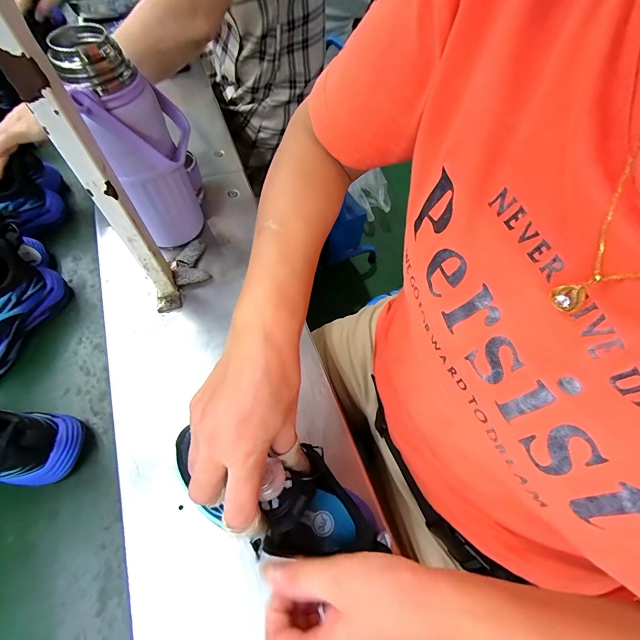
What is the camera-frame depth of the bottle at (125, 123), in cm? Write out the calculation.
Opposite edges: (76, 24), (199, 235)
Actual size across the view ≈ 29.0 cm
Apparent size = √((199 − 76)² + (235 − 24)²) = 244 px
Focal length ≈ 340 px
Distance = focal length × actual size ÷ apparent size = 340 × 29.0 ÷ 244 = 40.4 cm
